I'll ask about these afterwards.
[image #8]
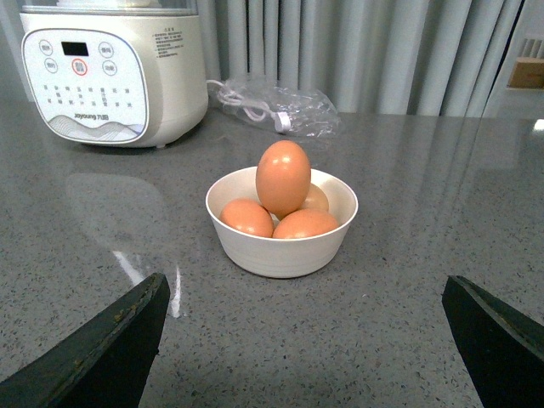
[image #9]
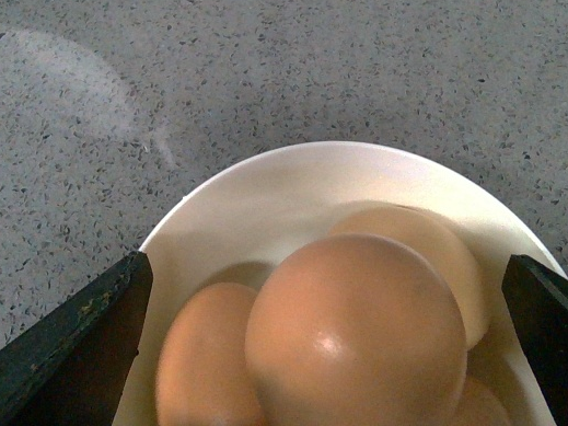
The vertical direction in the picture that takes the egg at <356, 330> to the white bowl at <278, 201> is up.
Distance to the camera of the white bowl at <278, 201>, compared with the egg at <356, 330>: farther.
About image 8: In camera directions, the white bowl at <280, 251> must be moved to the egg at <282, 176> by 0.2 cm to the right, 5.3 cm up and 2.2 cm forward.
